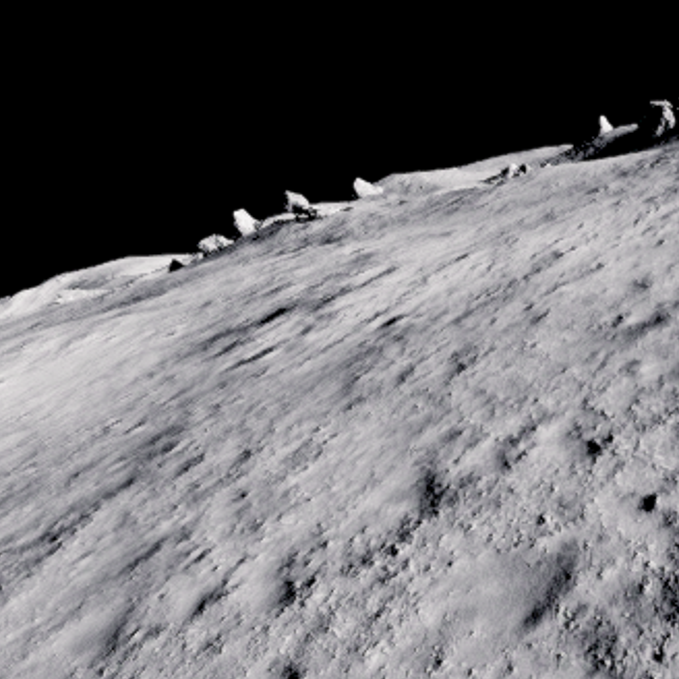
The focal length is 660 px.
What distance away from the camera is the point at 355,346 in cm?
1503

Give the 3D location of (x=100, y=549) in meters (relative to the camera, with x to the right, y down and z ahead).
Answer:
(-3.45, 3.12, 9.86)

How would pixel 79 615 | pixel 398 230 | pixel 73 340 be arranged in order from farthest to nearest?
pixel 398 230
pixel 73 340
pixel 79 615

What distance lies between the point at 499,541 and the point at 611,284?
8251 mm

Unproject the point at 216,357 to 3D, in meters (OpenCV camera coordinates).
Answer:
(-3.06, 0.55, 17.52)

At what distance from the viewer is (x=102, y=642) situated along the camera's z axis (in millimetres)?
7713

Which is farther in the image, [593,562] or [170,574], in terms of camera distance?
[170,574]

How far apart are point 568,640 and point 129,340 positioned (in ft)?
58.3

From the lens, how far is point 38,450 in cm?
1478

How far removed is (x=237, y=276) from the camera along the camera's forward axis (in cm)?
2907

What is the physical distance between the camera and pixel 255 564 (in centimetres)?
815

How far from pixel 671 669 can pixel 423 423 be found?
19.1 feet

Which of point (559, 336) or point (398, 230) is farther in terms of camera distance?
point (398, 230)

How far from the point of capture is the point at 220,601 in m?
7.67

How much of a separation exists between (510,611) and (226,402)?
918 centimetres

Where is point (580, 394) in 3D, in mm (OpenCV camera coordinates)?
(3573, 824, 9395)

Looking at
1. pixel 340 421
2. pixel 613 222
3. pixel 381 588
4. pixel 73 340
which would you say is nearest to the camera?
pixel 381 588

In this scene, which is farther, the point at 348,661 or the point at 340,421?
the point at 340,421

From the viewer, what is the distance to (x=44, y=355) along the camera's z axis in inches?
838

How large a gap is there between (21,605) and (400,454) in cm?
553

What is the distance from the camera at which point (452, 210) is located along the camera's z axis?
1436 inches

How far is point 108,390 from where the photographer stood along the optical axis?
17251 millimetres

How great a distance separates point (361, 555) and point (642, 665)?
3476 mm
